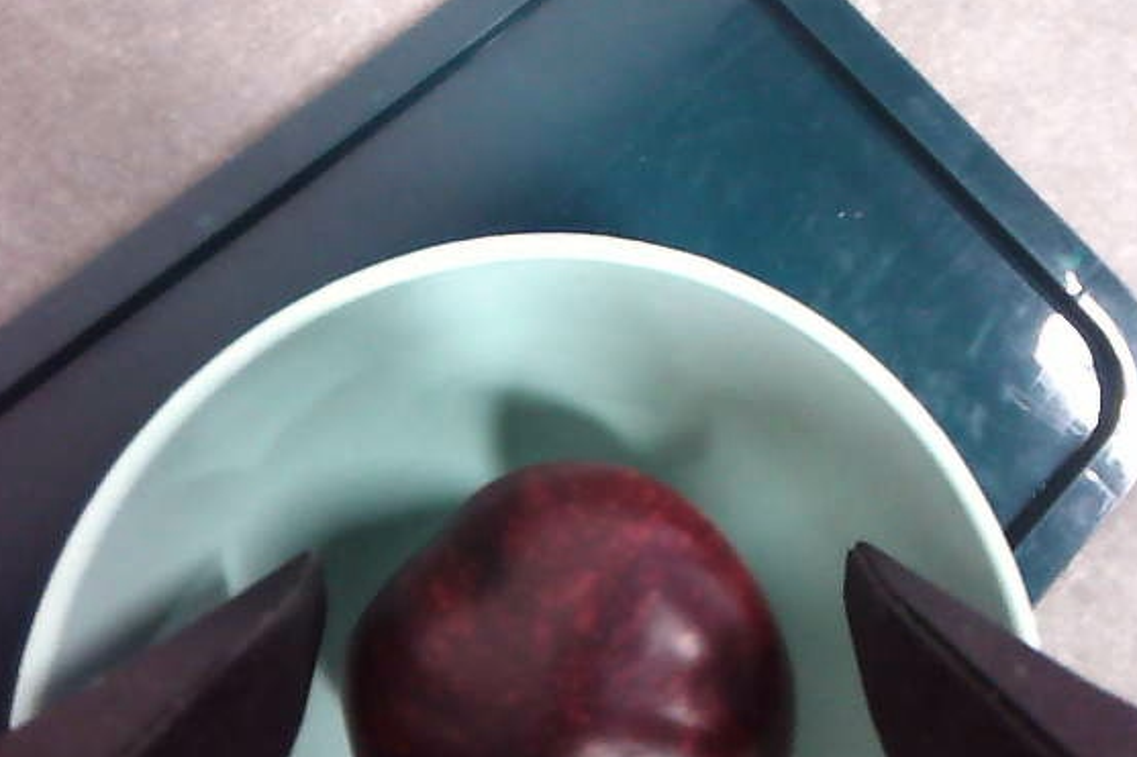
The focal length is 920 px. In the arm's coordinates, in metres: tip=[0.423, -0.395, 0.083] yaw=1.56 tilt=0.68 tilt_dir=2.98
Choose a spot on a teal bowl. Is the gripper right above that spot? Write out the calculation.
Teal bowl: at (535, 331)
Where the gripper would land: (596, 575)
Offset right in the image ≈ -0.007 m
Offset up in the image ≈ 0.038 m
Image right, in the arm's axes = (cos(yaw), sin(yaw)) = (cos(1.56), sin(1.56)) = (0.011, 1.000)
Image up, in the arm's axes = (-sin(yaw), cos(yaw)) = (-1.000, 0.011)
Move = offset right × image right + offset up × image up = -0.007 × (0.011, 1.000) + 0.038 × (-1.000, 0.011) = (-0.038, -0.007) m
Goal = tip + move = (0.423, -0.395) + (-0.038, -0.007) = (0.385, -0.402) m
Length of the move = √((-0.038)² + (-0.007)²) = 0.039 m
Lined up (within 0.02 m)? 0.039 ≥ 0.02, so no
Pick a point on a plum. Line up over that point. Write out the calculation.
Plum: at (570, 664)
Where the gripper would land: (596, 575)
Offset right in the image ≈ -0.005 m
Offset up in the image ≈ -0.011 m
Image right, in the arm's axes = (cos(yaw), sin(yaw)) = (cos(1.56), sin(1.56)) = (0.011, 1.000)
Image up, in the arm's axes = (-sin(yaw), cos(yaw)) = (-1.000, 0.011)
Move = offset right × image right + offset up × image up = -0.005 × (0.011, 1.000) + (-0.011) × (-1.000, 0.011) = (0.011, -0.005) m
Goal = tip + move = (0.423, -0.395) + (0.011, -0.005) = (0.434, -0.400) m
Length of the move = √(0.011² + (-0.005)²) = 0.012 m
Already lined up (within 0.02 m)? 0.012 < 0.02, so yes
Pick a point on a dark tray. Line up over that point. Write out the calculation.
Dark tray: at (778, 129)
Where the gripper would land: (596, 575)
Offset right in the image ≈ 0.044 m
Offset up in the image ≈ 0.095 m
Image right, in the arm's axes = (cos(yaw), sin(yaw)) = (cos(1.56), sin(1.56)) = (0.011, 1.000)
Image up, in the arm's axes = (-sin(yaw), cos(yaw)) = (-1.000, 0.011)
Move = offset right × image right + offset up × image up = 0.044 × (0.011, 1.000) + 0.095 × (-1.000, 0.011) = (-0.095, 0.045) m
Goal = tip + move = (0.423, -0.395) + (-0.095, 0.045) = (0.328, -0.350) m
Length of the move = √((-0.095)² + 0.045²) = 0.105 m
Already lined up (within 0.02 m)? 0.105 ≥ 0.02, so no
